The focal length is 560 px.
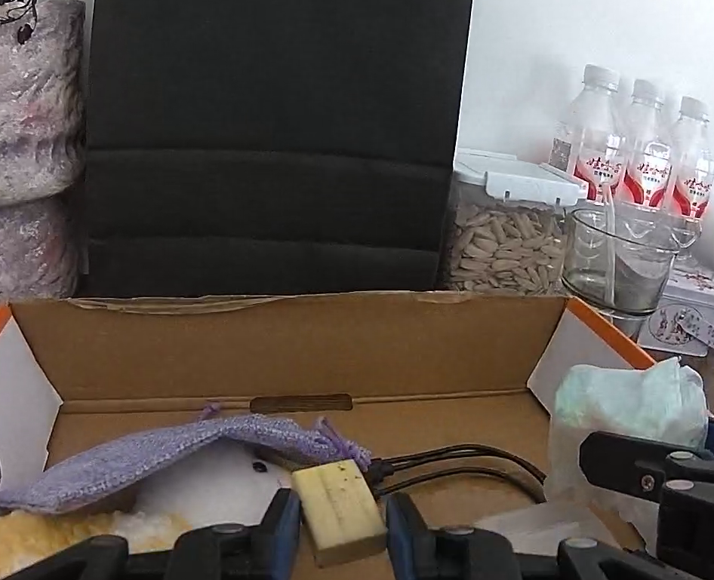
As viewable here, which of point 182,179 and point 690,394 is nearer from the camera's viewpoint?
point 690,394

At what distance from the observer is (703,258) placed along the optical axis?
20.47 inches

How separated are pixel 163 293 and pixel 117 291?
0.035m

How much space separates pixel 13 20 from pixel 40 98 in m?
0.062

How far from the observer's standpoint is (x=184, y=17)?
12.95 inches

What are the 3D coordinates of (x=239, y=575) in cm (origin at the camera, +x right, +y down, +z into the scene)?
(-2.1, 5.0, 8.8)

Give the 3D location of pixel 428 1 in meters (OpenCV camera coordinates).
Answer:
(0.047, -0.191, 0.335)

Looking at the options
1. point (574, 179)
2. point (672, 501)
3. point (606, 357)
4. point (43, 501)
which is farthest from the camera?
point (574, 179)

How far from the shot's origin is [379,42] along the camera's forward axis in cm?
34.7

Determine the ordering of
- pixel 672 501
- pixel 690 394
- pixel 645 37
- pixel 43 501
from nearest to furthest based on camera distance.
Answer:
pixel 672 501 < pixel 43 501 < pixel 690 394 < pixel 645 37

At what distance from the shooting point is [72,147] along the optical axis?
37.0 cm

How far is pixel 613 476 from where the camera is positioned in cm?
16.0

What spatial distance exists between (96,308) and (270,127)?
0.170 m

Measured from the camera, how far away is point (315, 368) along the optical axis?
31.1 centimetres

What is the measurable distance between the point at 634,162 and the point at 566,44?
0.414 ft

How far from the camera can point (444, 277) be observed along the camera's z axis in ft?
1.424

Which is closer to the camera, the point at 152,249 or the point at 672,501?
the point at 672,501

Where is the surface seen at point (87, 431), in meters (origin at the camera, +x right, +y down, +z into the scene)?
(-0.144, 0.072, 0.269)

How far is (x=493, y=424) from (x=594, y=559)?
24.3 cm

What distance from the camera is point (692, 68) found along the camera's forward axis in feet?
1.600

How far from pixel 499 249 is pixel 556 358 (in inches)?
4.53

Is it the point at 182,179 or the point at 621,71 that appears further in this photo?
the point at 621,71

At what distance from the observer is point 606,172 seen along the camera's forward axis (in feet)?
1.505
